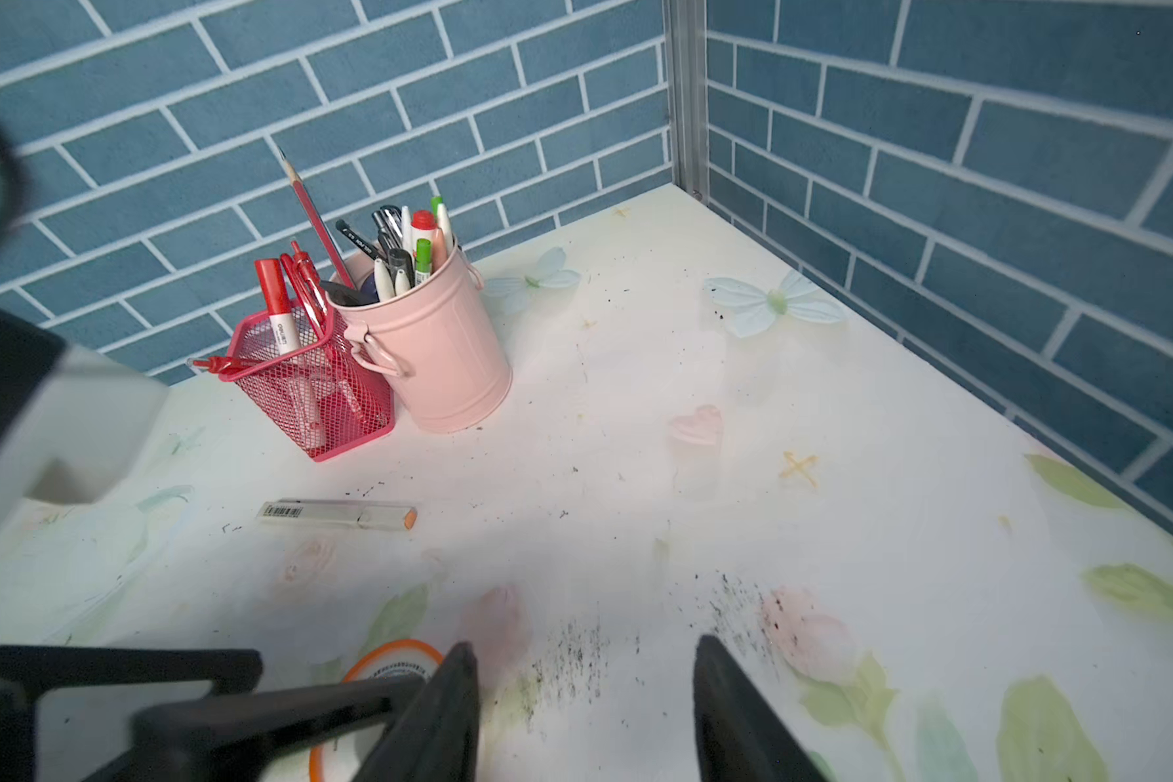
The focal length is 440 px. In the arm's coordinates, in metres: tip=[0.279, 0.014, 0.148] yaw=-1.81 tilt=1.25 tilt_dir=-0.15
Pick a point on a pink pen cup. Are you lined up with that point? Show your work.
Pink pen cup: pixel (430, 337)
Spot straight below the gripper: (656, 763)
Offset right in the picture ≈ -0.117 m
Offset up in the picture ≈ 0.208 m
Picture right, in the arm's axes = (cos(yaw), sin(yaw)) = (cos(-1.81), sin(-1.81)) = (-0.237, -0.972)
Picture up, in the arm's axes = (-sin(yaw), cos(yaw)) = (0.972, -0.237)
Move = offset right × picture right + offset up × picture up = -0.117 × (-0.237, -0.972) + 0.208 × (0.972, -0.237) = (0.230, 0.064) m
Target = tip + move = (0.279, 0.014) + (0.230, 0.064) = (0.509, 0.078) m
Distance to move = √(0.230² + 0.064²) = 0.239 m
Lined up (within 0.02 m)? 0.239 ≥ 0.02, so no
